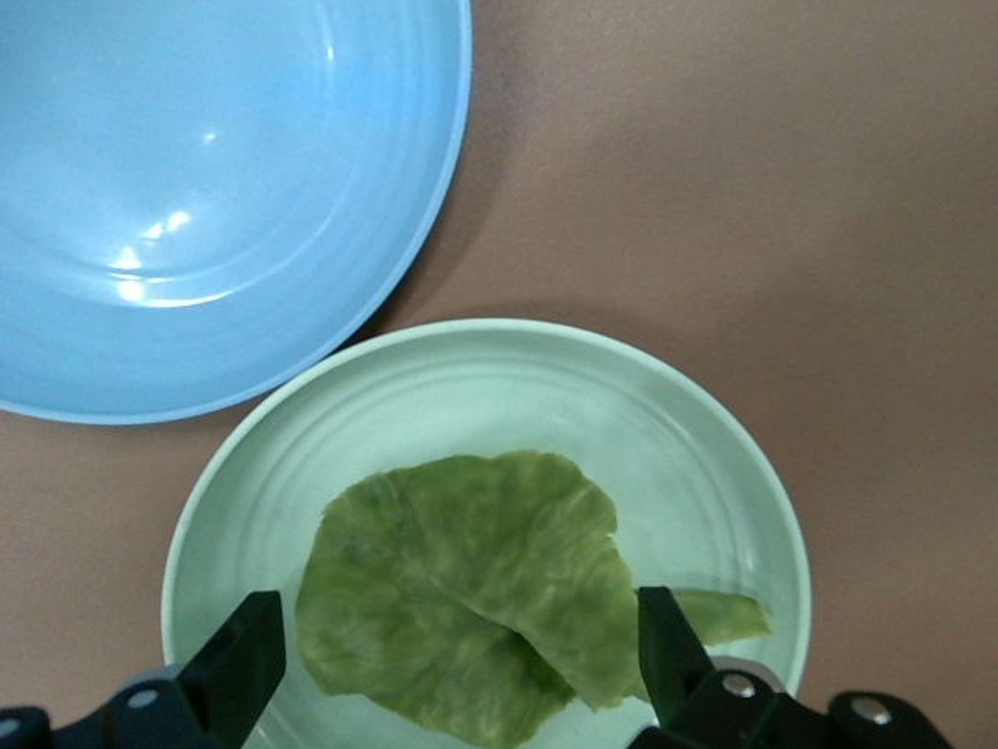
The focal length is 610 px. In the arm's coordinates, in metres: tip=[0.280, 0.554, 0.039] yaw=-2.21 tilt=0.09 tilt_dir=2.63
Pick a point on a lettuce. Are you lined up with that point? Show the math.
Lettuce: at (468, 601)
Spot straight below the gripper: (465, 561)
Gap right in the image ~ 0.001 m
Gap up in the image ~ -0.013 m
Image right, in the arm's axes = (cos(yaw), sin(yaw)) = (cos(-2.21), sin(-2.21)) = (-0.597, -0.803)
Image up, in the arm's axes = (-sin(yaw), cos(yaw)) = (0.803, -0.597)
Move = gap right * image right + gap up * image up = 0.001 * (-0.597, -0.803) + (-0.013) * (0.803, -0.597) = (-0.011, 0.007) m
Goal = tip + move = (0.280, 0.554) + (-0.011, 0.007) = (0.269, 0.561) m
Distance to move = sqrt((-0.011)**2 + 0.007**2) = 0.013 m
Lined up (within 0.02 m)? 0.013 < 0.02, so yes
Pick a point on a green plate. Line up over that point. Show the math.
Green plate: at (468, 375)
Spot straight below the gripper: (465, 561)
Gap right in the image ~ 0.002 m
Gap up in the image ~ 0.056 m
Image right, in the arm's axes = (cos(yaw), sin(yaw)) = (cos(-2.21), sin(-2.21)) = (-0.597, -0.803)
Image up, in the arm's axes = (-sin(yaw), cos(yaw)) = (0.803, -0.597)
Move = gap right * image right + gap up * image up = 0.002 * (-0.597, -0.803) + 0.056 * (0.803, -0.597) = (0.044, -0.035) m
Goal = tip + move = (0.280, 0.554) + (0.044, -0.035) = (0.324, 0.519) m
Distance to move = sqrt(0.044**2 + (-0.035)**2) = 0.056 m
Lined up before the move (within 0.02 m)? 0.056 >= 0.02, so no
